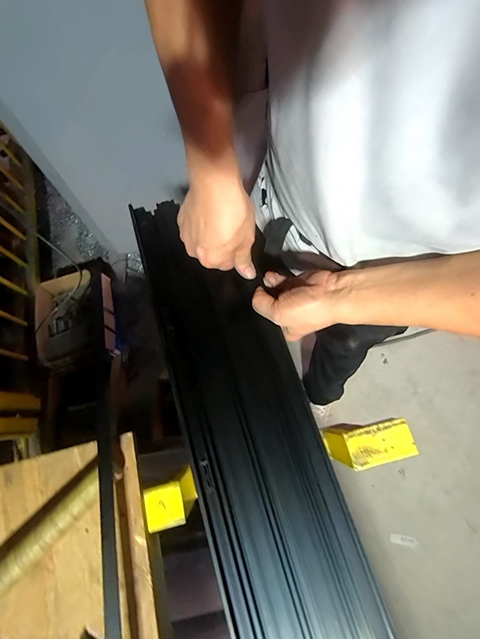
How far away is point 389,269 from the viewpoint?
0.325m

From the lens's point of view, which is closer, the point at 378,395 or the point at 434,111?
the point at 434,111

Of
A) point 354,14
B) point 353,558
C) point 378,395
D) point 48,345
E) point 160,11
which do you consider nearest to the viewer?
point 354,14

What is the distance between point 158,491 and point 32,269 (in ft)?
4.097

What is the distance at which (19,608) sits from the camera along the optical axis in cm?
31.4

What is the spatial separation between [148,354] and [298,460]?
43.12 inches

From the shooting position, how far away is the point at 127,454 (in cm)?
35.0

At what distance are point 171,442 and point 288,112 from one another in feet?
3.406

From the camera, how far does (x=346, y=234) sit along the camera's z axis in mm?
328

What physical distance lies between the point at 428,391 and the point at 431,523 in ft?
1.748

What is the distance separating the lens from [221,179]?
1.017 feet

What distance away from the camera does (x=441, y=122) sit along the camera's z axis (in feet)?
0.639

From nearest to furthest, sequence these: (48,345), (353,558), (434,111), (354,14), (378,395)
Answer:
(354,14)
(434,111)
(353,558)
(48,345)
(378,395)

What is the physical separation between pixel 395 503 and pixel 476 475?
0.353 m

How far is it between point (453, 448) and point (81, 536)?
1.419 m

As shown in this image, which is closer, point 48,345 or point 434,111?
point 434,111

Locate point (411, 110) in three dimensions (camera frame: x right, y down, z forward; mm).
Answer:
(115, -140, 200)

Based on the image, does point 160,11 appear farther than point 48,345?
No

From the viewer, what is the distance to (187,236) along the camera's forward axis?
1.196ft

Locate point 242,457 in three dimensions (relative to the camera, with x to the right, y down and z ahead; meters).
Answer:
(0.002, 0.162, 0.348)

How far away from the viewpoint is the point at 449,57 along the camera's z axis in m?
0.167

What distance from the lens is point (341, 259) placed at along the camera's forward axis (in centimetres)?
35.5

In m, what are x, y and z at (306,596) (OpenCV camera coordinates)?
(0.069, 0.289, 0.311)
